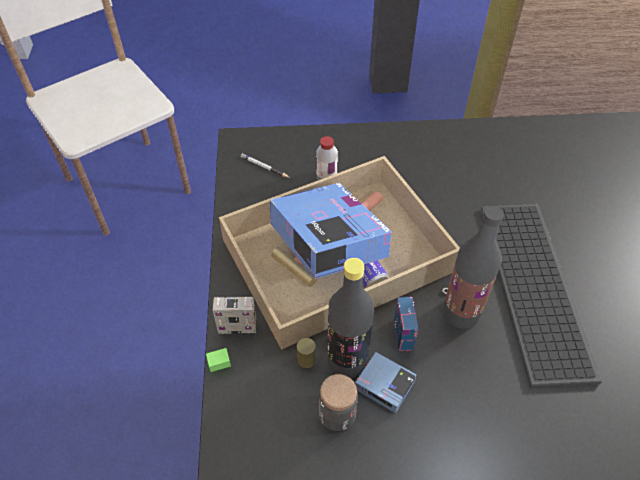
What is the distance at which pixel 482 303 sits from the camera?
117.1 centimetres

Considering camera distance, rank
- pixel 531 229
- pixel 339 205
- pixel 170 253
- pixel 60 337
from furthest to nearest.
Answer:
pixel 170 253, pixel 60 337, pixel 531 229, pixel 339 205

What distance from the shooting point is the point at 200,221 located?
261.9 cm

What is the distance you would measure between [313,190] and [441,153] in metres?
0.387

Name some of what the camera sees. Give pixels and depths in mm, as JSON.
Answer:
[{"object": "box", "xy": [329, 229], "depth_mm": 1207}]

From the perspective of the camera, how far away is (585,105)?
2.604 m

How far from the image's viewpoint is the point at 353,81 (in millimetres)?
3194

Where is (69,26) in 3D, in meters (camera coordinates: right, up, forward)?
(-1.392, 1.186, 3.499)

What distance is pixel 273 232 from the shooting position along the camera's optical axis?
4.522ft

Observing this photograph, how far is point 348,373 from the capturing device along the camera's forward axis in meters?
1.152

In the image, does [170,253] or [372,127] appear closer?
[372,127]

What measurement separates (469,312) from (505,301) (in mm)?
127

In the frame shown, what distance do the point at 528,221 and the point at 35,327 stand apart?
1798 millimetres

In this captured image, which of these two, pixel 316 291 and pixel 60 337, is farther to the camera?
pixel 60 337

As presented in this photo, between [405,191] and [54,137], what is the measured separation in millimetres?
1469

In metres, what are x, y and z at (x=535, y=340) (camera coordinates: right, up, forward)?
(0.409, -0.191, 1.196)

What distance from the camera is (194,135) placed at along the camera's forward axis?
294.6 centimetres

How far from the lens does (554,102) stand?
2.581 metres
